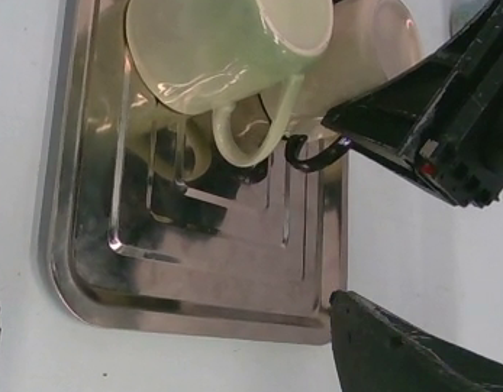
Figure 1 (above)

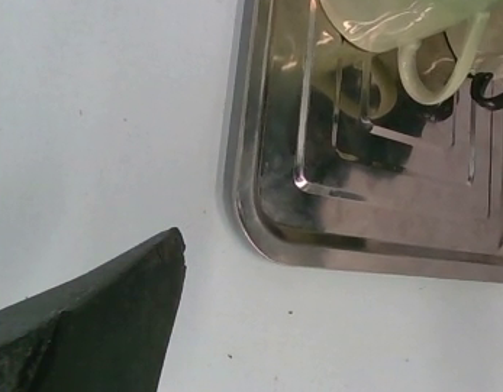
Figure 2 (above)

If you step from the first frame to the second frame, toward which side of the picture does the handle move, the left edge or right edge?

right edge

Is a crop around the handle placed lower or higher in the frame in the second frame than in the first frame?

higher

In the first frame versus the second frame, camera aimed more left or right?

right

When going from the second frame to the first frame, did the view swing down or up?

up

